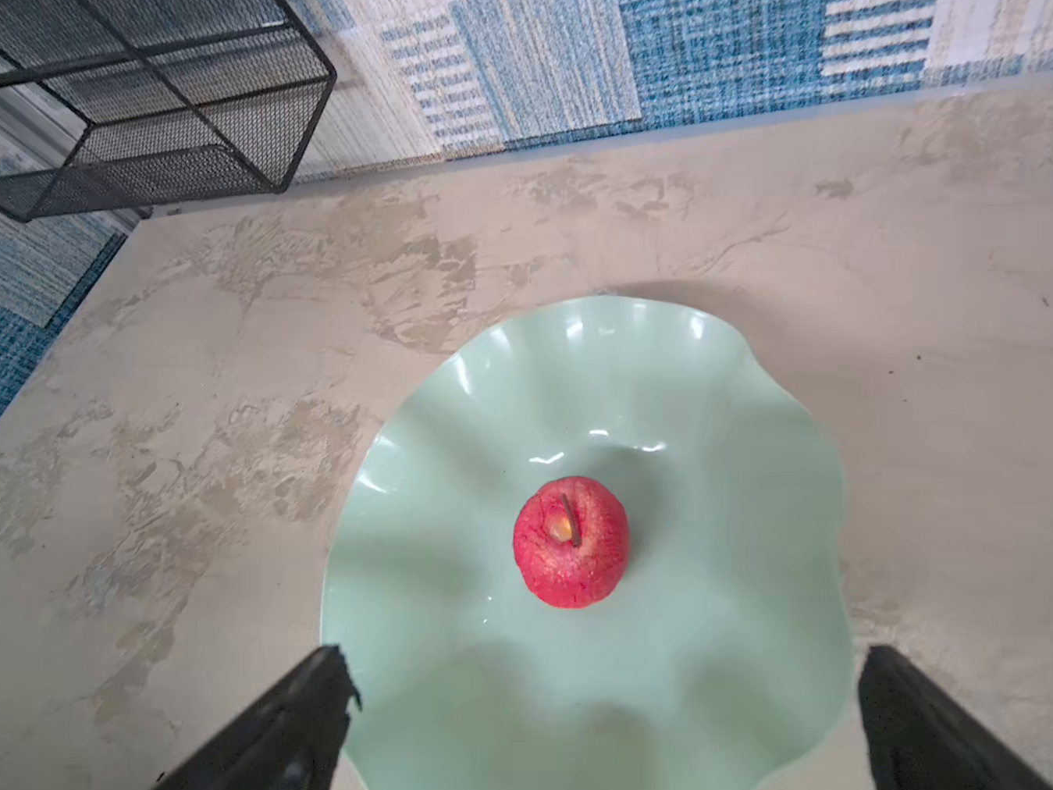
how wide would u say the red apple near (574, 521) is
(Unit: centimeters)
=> About 5 centimeters.
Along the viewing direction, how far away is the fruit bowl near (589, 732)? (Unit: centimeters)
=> I'd estimate 23 centimeters.
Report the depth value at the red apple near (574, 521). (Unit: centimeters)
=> The depth is 24 centimeters.
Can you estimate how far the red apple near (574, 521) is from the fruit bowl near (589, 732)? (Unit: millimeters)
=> It's about 84 millimeters.
